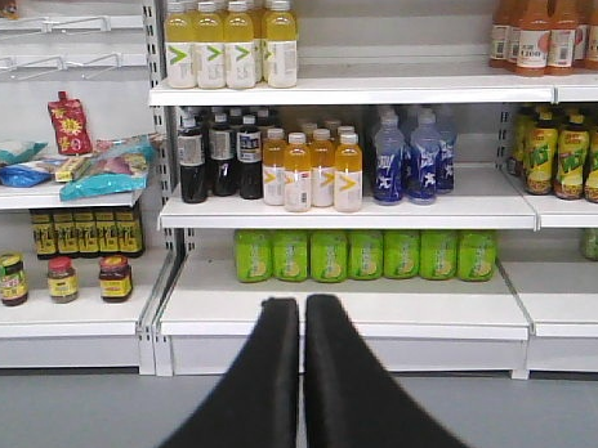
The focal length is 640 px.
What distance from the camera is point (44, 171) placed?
1.589 meters

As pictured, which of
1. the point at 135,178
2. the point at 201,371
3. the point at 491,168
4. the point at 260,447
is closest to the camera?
the point at 260,447

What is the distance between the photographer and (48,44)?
1700mm

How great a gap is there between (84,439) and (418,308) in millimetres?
843

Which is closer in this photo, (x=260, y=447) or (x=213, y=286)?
(x=260, y=447)

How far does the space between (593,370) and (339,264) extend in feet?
2.195

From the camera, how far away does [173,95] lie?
141.0 centimetres

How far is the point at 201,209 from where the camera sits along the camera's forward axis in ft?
5.197

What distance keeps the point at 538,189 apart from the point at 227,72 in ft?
2.700

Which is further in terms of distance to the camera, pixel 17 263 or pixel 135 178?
pixel 17 263

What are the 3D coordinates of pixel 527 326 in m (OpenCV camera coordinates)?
(0.548, 0.245, 1.562)

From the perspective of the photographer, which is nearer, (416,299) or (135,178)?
(135,178)

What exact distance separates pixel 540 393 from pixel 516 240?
44.7 centimetres

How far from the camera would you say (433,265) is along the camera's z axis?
1721 mm

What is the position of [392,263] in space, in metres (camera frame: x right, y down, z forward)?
(0.250, 0.106, 1.729)

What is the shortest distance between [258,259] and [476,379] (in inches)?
24.81

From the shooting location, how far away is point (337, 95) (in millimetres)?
1407

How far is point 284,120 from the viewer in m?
1.656

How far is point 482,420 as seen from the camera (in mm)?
1503

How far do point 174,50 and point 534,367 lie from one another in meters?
1.144

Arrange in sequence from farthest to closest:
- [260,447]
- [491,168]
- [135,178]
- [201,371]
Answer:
1. [491,168]
2. [201,371]
3. [135,178]
4. [260,447]

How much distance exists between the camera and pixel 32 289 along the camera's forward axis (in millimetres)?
1742

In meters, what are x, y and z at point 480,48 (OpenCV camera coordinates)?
(0.479, -0.467, 1.676)
